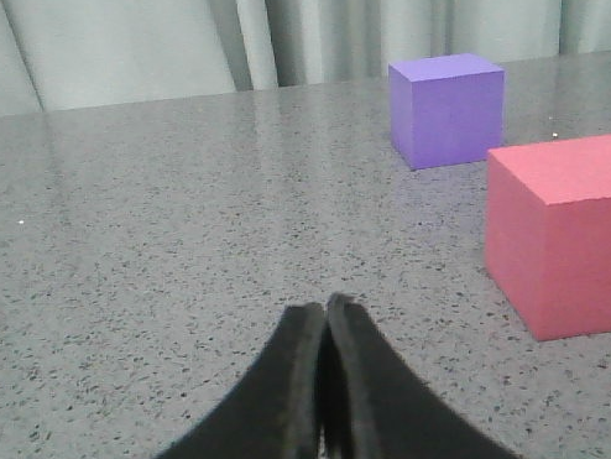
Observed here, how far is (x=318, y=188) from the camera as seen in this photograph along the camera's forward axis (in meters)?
0.386

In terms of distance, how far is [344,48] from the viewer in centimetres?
65.0

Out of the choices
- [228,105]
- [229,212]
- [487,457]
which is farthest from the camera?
[228,105]

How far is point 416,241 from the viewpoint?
0.312 metres

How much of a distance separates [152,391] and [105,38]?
469mm

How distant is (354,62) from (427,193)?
0.340 meters

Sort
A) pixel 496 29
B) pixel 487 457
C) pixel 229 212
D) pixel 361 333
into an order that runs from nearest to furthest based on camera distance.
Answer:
pixel 487 457, pixel 361 333, pixel 229 212, pixel 496 29

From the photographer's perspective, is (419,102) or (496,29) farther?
(496,29)

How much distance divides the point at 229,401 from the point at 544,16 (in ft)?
2.147

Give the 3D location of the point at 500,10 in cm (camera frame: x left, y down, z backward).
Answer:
(-20.6, -23.2, -63.0)

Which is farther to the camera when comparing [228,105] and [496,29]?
[496,29]

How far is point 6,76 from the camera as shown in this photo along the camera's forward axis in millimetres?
606

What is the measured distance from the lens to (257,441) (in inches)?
2.82

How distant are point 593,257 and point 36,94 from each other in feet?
1.875

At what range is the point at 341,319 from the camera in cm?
11.1

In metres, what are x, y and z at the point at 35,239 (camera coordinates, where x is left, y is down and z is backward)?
(0.157, 0.005, -0.360)

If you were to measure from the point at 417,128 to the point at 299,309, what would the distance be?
0.291 meters

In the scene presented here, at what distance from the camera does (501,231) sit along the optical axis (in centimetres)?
25.6

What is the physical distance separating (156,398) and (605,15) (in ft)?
2.044

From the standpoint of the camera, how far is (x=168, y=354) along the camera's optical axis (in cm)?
25.1

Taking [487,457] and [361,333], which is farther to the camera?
[361,333]

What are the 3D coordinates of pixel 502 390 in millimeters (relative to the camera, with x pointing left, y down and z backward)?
(-69, 56, -213)

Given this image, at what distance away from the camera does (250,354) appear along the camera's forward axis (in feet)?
0.802
